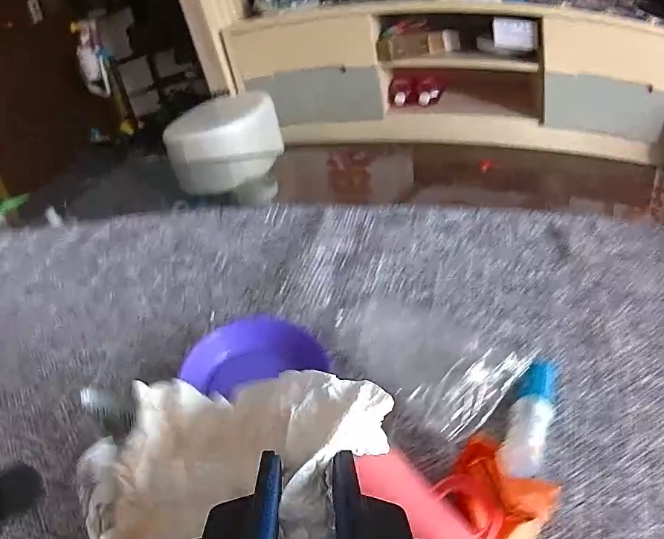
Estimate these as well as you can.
Operator: What's the camera depth reading for the point at x=380, y=123? I need it in metres. Digits only.
Robot: 1.453
Operator: Find a small blue-capped bottle. Give the pixel, then the depth in metres.
Robot: x=529, y=416, 0.173 m
Operator: Point to the orange crumpled scrap.
Robot: x=495, y=499
